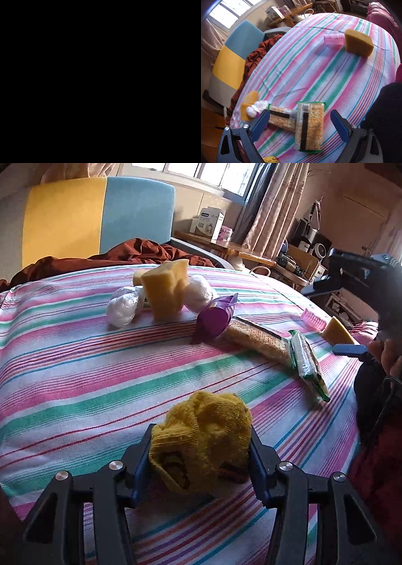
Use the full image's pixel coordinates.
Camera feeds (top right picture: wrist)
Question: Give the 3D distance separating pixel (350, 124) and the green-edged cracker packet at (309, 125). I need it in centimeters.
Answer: 8.0 cm

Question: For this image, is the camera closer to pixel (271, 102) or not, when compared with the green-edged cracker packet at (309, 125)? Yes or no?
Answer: no

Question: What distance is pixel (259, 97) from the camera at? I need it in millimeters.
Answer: 268 mm

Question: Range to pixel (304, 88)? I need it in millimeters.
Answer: 194 mm

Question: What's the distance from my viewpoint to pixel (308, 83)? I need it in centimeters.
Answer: 19.3 cm

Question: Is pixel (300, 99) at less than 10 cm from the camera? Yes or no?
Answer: no

